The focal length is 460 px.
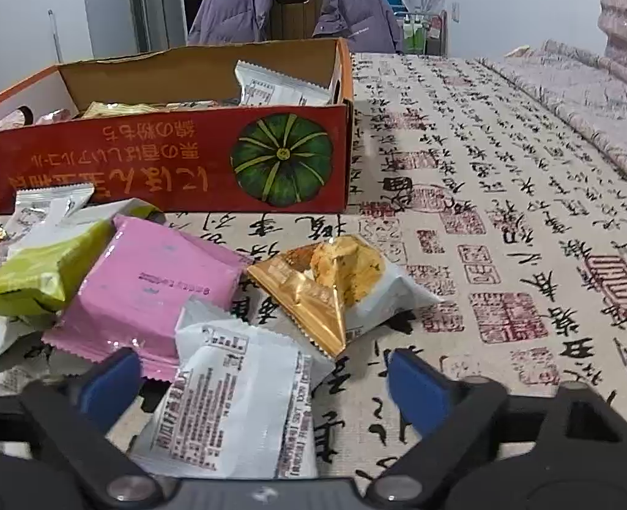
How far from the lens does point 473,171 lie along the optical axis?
1.086 feet

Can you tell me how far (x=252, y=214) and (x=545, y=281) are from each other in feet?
0.588

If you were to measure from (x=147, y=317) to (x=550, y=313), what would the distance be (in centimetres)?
18.8

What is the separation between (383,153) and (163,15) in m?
4.294

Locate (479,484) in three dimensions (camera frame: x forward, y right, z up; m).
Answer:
(0.056, 0.024, -0.032)

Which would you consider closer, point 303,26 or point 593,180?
point 593,180

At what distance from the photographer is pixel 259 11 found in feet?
3.603

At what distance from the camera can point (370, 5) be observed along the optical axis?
1114 mm

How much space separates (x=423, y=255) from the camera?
245 mm

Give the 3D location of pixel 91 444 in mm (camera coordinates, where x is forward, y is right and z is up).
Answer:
(62, -35, -31)

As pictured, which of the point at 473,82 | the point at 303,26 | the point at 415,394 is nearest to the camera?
the point at 415,394

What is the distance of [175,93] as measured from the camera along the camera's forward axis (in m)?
0.458

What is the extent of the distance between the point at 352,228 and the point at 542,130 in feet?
0.921

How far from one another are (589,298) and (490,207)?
0.317 ft

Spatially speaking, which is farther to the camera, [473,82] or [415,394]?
[473,82]

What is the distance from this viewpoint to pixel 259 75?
27.7 centimetres

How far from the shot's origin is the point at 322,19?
1.115m

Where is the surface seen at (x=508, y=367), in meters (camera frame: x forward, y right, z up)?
(0.179, 0.084, -0.048)

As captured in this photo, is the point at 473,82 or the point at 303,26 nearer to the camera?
the point at 473,82

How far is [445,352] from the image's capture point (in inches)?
7.44

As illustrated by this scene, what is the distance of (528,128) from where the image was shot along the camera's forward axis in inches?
16.34

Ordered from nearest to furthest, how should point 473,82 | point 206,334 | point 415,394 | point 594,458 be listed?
point 594,458 → point 415,394 → point 206,334 → point 473,82

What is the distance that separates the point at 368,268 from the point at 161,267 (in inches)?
3.49
